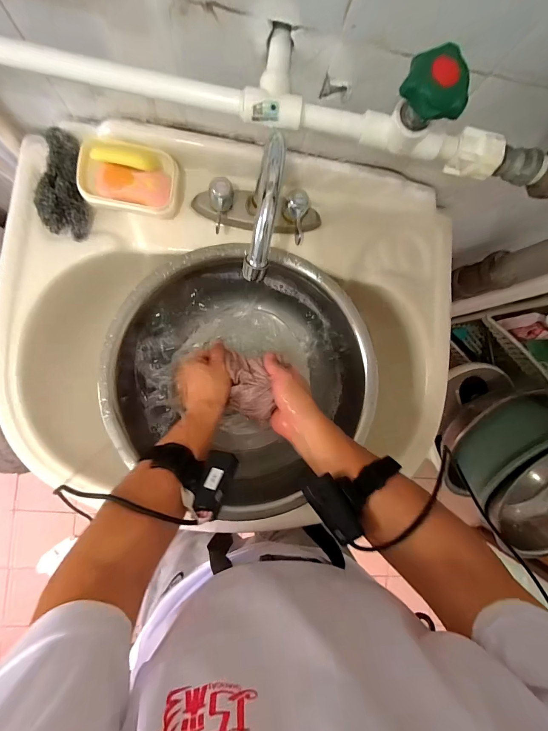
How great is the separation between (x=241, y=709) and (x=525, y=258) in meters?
0.768

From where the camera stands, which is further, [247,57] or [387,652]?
[247,57]

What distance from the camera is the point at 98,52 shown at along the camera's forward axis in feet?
1.064

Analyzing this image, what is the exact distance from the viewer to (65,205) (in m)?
0.421

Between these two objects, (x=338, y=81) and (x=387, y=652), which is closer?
(x=387, y=652)

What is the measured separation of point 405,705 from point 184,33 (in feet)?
1.714

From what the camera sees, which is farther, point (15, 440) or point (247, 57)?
point (15, 440)

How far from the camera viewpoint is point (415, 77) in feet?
0.831

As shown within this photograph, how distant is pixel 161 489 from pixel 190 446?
0.196 feet

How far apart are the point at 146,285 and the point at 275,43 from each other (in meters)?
0.298

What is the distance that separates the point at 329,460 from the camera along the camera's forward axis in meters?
0.391

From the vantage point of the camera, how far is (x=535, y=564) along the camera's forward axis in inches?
44.63

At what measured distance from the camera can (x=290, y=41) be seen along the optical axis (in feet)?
1.004

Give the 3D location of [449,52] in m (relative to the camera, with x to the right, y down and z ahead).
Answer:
(0.135, -0.240, 0.253)

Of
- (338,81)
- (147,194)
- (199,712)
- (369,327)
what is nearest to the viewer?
(199,712)

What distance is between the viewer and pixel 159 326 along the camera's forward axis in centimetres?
49.8

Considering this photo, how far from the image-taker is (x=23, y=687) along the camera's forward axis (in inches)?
7.37

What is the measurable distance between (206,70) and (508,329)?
3.708 feet

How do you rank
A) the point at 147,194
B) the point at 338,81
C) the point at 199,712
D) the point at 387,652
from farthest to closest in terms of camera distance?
the point at 147,194 > the point at 338,81 > the point at 387,652 > the point at 199,712

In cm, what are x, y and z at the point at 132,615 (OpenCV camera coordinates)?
(-11.9, 20.9, 27.7)

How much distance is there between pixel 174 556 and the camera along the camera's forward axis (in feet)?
1.927

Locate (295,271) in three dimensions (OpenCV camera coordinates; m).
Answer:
(0.032, -0.139, 0.489)

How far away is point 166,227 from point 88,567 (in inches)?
16.09
